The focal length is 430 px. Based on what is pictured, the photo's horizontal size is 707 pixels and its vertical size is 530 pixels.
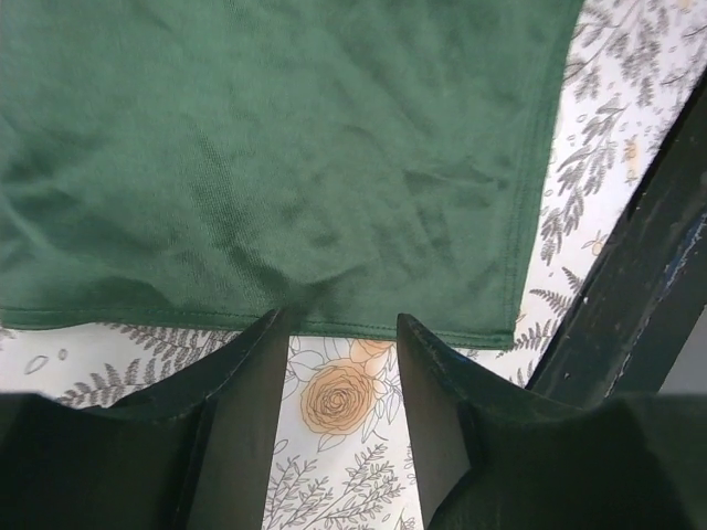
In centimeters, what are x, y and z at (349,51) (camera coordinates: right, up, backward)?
(0.2, 9.4, -18.6)

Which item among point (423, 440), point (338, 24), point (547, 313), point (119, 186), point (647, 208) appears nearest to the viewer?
point (423, 440)

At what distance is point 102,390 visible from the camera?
0.562ft

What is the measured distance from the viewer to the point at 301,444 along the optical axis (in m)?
0.212

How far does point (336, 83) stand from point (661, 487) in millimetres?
184

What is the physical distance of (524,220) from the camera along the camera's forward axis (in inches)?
9.48

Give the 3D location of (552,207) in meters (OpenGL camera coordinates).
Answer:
(0.121, 0.036, -0.249)

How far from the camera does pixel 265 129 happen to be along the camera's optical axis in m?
0.178

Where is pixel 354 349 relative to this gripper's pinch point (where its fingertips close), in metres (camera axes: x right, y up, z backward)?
(0.006, -0.022, -0.065)

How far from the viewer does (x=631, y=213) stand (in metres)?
0.279

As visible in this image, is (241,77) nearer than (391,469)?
Yes

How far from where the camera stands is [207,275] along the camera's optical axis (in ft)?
0.587

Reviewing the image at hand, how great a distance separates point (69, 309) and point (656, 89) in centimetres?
34.1

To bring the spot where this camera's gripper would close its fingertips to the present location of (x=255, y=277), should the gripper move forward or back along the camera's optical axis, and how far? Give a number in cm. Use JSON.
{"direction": "forward", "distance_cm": 3.8}

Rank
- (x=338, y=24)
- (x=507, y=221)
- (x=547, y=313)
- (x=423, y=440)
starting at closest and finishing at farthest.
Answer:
1. (x=423, y=440)
2. (x=338, y=24)
3. (x=507, y=221)
4. (x=547, y=313)

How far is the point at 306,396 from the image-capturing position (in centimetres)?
20.8

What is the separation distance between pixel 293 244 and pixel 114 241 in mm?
71

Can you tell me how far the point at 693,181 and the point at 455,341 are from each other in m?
0.218

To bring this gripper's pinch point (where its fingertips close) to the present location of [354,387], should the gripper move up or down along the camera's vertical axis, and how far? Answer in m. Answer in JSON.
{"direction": "down", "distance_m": 0.041}

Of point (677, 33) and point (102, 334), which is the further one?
point (677, 33)

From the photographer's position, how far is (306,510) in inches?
8.65

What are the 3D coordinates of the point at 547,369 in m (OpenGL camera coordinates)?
(0.128, -0.064, -0.273)

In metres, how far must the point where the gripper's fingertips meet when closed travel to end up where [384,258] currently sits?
0.069

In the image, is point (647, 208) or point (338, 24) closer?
point (338, 24)

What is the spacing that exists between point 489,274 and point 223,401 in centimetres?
19.4

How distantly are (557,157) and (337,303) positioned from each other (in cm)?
15.3

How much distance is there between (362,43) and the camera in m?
0.187
